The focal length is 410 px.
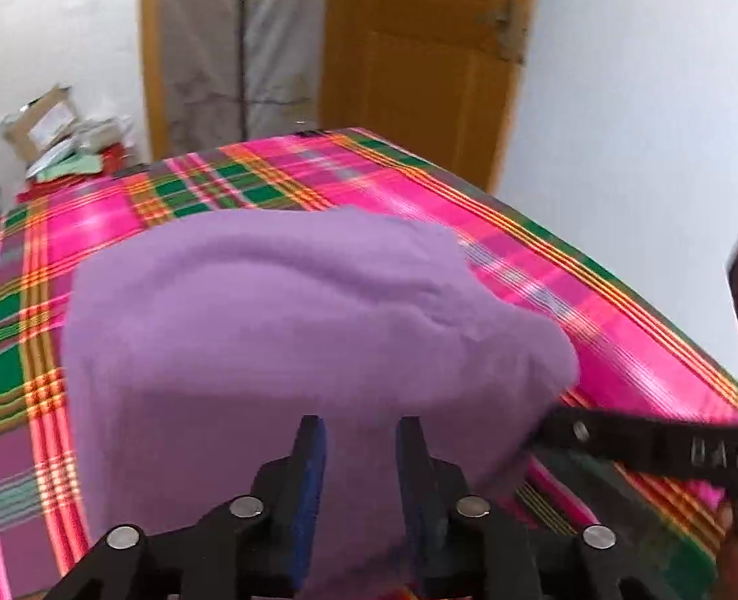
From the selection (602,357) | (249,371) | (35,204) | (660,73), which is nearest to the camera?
(249,371)

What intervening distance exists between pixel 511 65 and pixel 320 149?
713 mm

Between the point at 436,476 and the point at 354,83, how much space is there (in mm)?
1682

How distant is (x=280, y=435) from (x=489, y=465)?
0.279 ft

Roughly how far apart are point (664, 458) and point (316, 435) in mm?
102

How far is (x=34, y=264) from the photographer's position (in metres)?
0.29

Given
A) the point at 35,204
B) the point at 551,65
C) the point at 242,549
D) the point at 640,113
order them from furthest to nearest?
the point at 551,65 > the point at 640,113 > the point at 35,204 > the point at 242,549

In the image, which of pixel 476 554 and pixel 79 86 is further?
pixel 79 86

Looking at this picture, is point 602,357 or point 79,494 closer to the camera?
point 79,494

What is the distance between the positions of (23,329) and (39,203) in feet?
0.86

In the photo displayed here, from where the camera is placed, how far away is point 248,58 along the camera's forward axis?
4.755ft

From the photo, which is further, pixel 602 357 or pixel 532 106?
pixel 532 106

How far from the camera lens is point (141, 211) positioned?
36.5 centimetres

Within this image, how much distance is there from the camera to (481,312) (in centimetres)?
19.8

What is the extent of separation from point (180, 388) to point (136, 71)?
129.7 cm

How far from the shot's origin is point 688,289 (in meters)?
0.94

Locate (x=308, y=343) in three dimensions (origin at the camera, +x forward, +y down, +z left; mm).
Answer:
(170, 18, 25)

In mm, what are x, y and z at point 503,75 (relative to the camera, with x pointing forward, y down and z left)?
(936, -596, -355)

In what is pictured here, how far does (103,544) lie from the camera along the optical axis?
0.06 metres

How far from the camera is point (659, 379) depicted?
0.24 meters

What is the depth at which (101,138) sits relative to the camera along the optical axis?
2.850ft

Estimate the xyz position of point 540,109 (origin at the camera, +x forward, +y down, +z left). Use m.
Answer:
(1.163, -0.628, -0.558)

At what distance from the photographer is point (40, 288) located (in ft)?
0.86
